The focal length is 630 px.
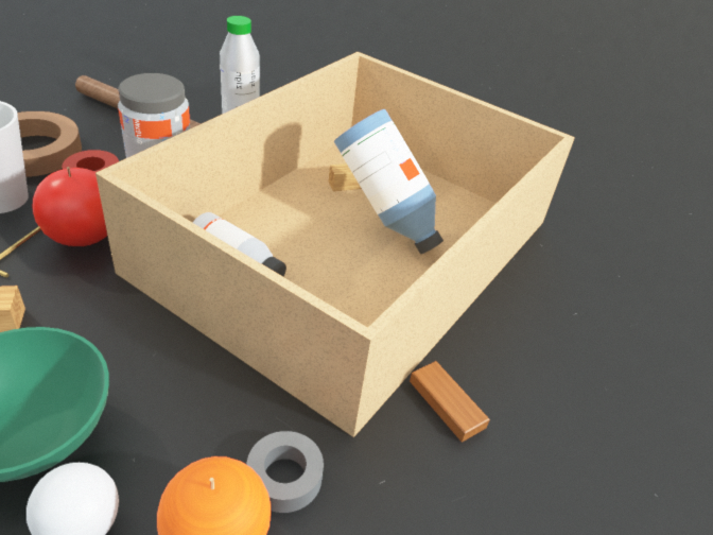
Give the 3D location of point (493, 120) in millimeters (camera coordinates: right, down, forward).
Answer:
(162, -173, 741)

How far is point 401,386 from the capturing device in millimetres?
567

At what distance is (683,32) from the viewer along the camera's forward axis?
1378 millimetres

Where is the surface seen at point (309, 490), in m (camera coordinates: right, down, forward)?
(-0.035, 0.164, 0.462)

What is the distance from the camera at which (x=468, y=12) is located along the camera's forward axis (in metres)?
1.332

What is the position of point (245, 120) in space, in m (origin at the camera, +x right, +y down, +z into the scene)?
(-0.120, -0.159, 0.682)

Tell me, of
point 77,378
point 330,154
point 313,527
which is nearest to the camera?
point 313,527

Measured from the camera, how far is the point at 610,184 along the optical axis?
0.867 meters

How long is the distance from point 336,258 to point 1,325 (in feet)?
1.068

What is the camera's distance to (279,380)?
1.800 ft

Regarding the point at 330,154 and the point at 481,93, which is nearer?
the point at 330,154

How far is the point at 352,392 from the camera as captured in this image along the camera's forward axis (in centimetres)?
49.0

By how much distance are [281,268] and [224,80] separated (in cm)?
33.7

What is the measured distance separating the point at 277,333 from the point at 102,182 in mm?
212

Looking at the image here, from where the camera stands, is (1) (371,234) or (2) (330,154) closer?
(1) (371,234)

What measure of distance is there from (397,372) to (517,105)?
63.6cm

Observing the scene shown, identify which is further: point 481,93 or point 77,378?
point 481,93

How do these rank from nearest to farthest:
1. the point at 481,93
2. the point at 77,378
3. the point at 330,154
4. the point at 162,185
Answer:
1. the point at 77,378
2. the point at 162,185
3. the point at 330,154
4. the point at 481,93

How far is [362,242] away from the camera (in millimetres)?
711

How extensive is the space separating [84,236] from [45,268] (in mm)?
52

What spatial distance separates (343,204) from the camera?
0.762 meters

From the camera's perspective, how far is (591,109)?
103.7 centimetres

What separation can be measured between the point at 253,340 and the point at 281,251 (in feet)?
0.543
